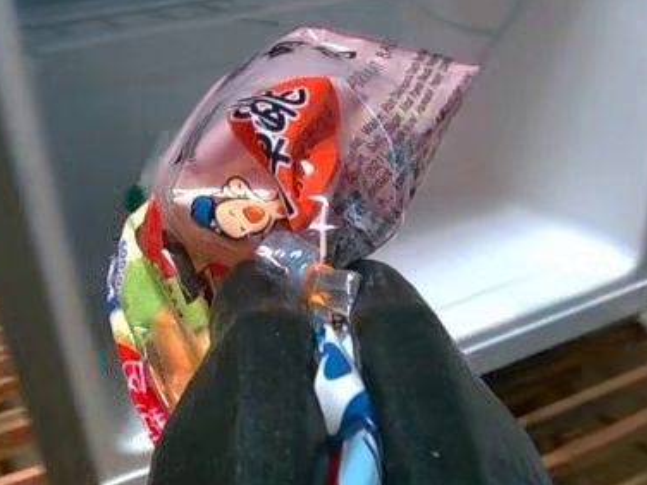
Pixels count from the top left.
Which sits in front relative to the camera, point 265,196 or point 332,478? Pretty sure it's point 332,478.
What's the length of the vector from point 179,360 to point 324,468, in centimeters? Close to 5.9 centimeters.
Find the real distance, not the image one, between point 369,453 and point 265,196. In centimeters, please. Estimated: 4.2 centimeters.
